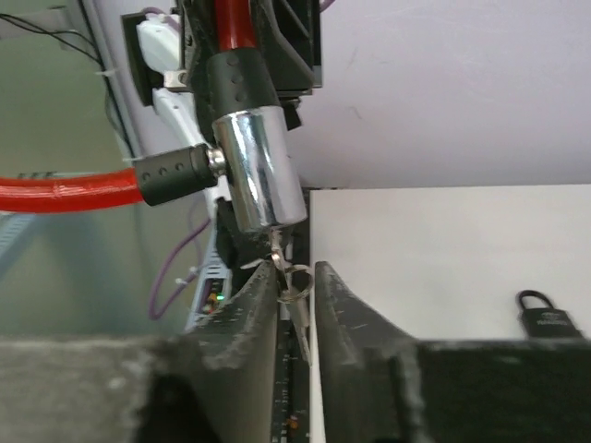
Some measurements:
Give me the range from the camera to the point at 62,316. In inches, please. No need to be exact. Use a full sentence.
Along the camera's viewing axis, the point at 62,316 is 21in out.
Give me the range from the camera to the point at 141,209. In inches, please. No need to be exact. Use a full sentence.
Along the camera's viewing axis, the point at 141,209 is 28in out.
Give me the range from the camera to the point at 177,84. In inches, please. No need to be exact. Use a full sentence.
Along the camera's viewing axis, the point at 177,84 is 8in out.
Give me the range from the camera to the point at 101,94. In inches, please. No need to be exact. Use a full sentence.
Along the camera's viewing axis, the point at 101,94 is 27in out.
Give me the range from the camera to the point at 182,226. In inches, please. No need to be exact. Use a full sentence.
Along the camera's viewing axis, the point at 182,226 is 26in out.
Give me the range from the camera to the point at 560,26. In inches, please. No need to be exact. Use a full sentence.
Along the camera's viewing axis, the point at 560,26 is 24in out.
